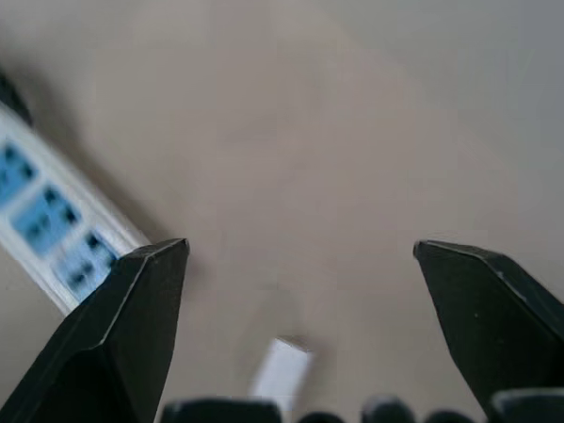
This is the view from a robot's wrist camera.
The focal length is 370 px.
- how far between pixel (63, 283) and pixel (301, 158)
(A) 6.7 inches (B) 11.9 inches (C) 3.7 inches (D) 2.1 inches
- A
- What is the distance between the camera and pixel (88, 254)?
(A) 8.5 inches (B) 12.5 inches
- A
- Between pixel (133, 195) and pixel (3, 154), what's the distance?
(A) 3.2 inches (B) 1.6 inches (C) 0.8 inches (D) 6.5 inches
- A
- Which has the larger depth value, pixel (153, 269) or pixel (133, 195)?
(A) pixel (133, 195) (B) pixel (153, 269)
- A
